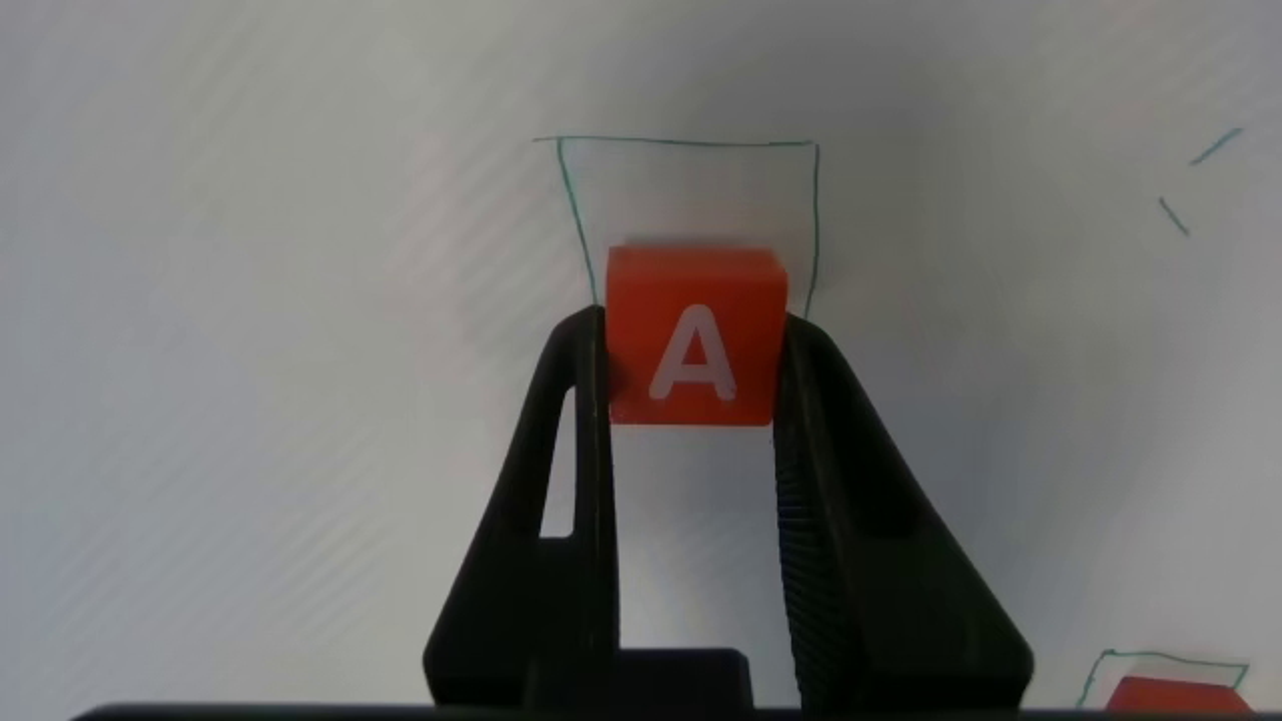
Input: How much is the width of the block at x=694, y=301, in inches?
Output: 1.1 inches.
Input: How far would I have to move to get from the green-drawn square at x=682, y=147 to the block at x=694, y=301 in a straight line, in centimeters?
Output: 3.3 centimeters.
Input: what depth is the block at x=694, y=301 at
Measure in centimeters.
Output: 10.5 centimeters.
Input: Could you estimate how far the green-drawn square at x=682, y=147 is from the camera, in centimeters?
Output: 11.9 centimeters.
